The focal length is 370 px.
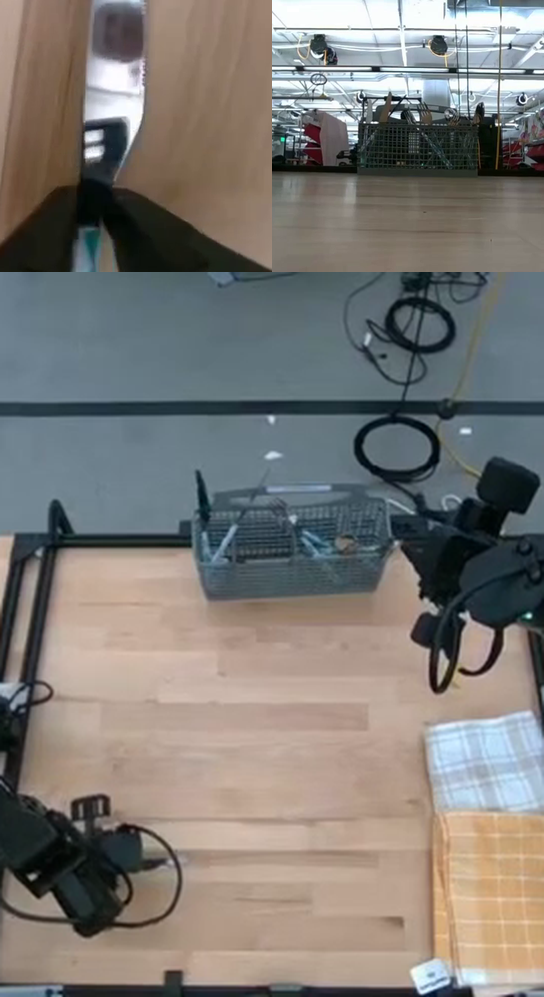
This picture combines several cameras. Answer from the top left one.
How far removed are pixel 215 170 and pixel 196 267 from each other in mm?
31

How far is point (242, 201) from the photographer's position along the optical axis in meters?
0.091

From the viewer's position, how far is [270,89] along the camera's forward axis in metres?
0.089

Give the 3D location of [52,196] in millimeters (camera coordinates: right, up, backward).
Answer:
(-21, -15, -89)

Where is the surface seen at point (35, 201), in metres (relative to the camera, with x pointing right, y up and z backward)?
(-0.024, -0.016, -0.084)

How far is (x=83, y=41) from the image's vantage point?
82mm

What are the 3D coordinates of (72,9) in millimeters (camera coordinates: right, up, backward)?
(-14, 28, -80)

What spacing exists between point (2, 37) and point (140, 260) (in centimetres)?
5.7

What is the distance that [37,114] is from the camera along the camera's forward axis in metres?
0.081

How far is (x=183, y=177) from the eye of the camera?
0.294ft

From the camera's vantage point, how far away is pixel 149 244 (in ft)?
0.242

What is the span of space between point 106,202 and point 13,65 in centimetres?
4.0

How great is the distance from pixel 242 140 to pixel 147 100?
0.91 inches

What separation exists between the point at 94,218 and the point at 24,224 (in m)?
0.019

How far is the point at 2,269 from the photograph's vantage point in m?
0.057

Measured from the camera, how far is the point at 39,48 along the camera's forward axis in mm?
79

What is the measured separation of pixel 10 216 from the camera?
0.082m

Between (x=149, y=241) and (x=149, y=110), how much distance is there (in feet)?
0.096
